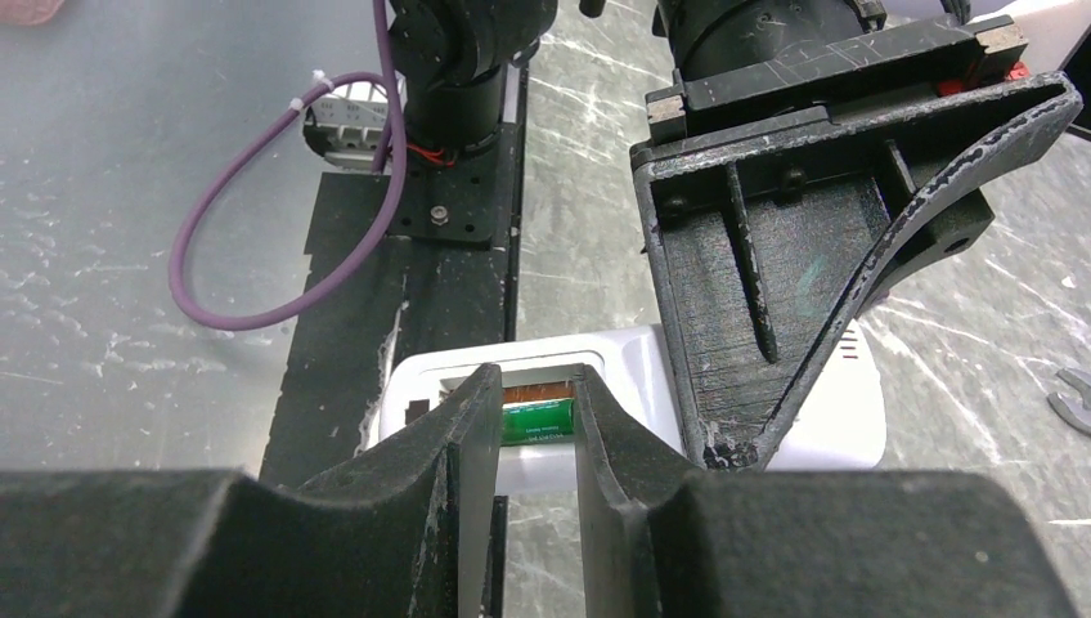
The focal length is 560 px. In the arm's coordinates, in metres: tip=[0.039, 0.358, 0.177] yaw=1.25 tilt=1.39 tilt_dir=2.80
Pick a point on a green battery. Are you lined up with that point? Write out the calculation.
Green battery: pixel (535, 421)
Where the gripper would land if it went straight down: (529, 391)
Gap right in the picture ≈ 0.002 m
Gap up in the picture ≈ -0.009 m
Picture right, in the arm's axes = (cos(yaw), sin(yaw)) = (cos(1.25), sin(1.25)) = (0.315, 0.949)
Picture up, in the arm's axes = (-sin(yaw), cos(yaw)) = (-0.949, 0.315)
Move = gap right · picture right + gap up · picture up = 0.002 · (0.315, 0.949) + (-0.009) · (-0.949, 0.315) = (0.009, -0.001) m
Target = tip + move = (0.039, 0.358) + (0.009, -0.001) = (0.048, 0.357) m
Length of the move = √(0.009² + (-0.001)²) = 0.009 m
Lined up (within 0.02 m)? 0.009 < 0.02, so yes
